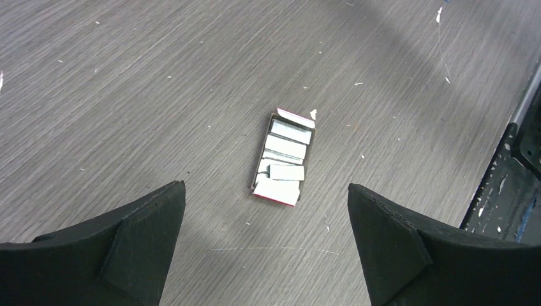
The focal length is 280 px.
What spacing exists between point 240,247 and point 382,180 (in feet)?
0.49

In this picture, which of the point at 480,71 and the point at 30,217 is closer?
the point at 30,217

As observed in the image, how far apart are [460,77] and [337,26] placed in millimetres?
168

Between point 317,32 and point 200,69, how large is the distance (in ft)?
0.42

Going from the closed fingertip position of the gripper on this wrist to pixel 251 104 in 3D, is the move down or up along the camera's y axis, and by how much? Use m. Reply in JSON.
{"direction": "up", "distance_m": 0.063}

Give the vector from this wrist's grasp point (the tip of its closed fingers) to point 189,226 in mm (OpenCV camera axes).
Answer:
(-59, 37, 60)

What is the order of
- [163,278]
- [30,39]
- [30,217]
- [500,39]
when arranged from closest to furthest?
[163,278]
[30,217]
[30,39]
[500,39]

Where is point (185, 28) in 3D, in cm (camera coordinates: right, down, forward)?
(-7.5, -11.1, 24.1)

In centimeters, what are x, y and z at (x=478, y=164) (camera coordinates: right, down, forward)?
(23.5, 1.1, 30.7)

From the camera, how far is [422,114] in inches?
11.76

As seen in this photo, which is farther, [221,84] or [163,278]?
[221,84]

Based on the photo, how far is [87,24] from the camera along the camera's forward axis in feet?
0.71

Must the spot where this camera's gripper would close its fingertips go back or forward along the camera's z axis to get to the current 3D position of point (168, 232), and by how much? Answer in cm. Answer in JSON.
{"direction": "back", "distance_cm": 2.6}

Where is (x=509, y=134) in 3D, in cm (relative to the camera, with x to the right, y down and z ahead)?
(29.0, -2.5, 33.1)

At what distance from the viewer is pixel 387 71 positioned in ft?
0.97

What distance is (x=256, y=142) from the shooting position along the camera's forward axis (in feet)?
0.78

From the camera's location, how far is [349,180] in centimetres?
25.6

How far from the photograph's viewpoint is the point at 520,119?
342 mm

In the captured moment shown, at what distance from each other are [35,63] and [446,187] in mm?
383

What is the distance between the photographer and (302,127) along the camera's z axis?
9.29 inches

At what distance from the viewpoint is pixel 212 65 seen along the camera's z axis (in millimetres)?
241

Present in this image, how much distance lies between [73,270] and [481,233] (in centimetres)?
35.4

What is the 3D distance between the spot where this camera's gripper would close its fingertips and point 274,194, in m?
0.07

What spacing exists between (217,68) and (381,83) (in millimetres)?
172

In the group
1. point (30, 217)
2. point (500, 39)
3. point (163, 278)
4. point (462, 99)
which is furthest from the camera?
point (500, 39)

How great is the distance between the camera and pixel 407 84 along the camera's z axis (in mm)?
302
